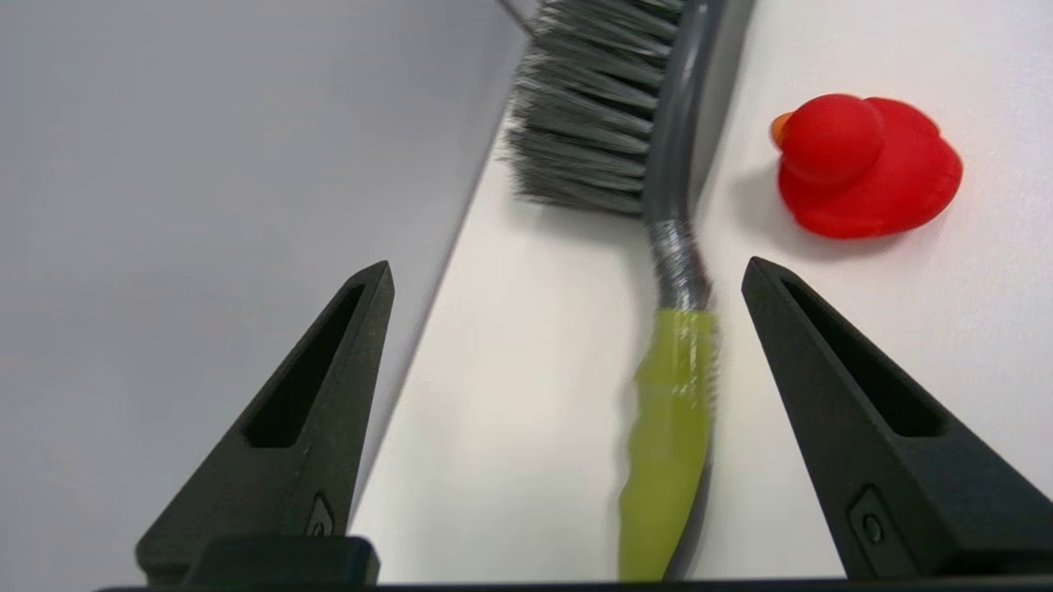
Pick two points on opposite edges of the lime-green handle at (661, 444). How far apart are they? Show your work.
Real size: about 2.7 cm
Edges: (630, 441), (706, 450)
Size in pixels = sqrt((706 - 630)^2 + (450 - 441)^2) = 77 px
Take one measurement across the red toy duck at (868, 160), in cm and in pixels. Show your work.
Real size: about 4.4 cm
Edges: (859, 98), (879, 235)
Size in pixels = sqrt((879 - 859)^2 + (235 - 98)^2) = 138 px
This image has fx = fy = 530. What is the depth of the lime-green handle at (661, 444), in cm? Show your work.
Depth = focal length * real size / size in pixels = 530 * 2.7 / 77 = 18.6 cm
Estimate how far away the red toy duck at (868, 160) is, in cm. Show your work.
Depth = focal length * real size / size in pixels = 530 * 4.4 / 138 = 16.9 cm
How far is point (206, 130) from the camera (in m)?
0.209
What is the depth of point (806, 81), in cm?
20.9
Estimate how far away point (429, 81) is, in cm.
25.5
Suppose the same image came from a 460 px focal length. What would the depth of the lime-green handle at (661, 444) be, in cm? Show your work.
Depth = focal length * real size / size in pixels = 460 * 2.7 / 77 = 16.1 cm
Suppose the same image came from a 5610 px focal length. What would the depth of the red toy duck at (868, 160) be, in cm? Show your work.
Depth = focal length * real size / size in pixels = 5610 * 4.4 / 138 = 178.9 cm
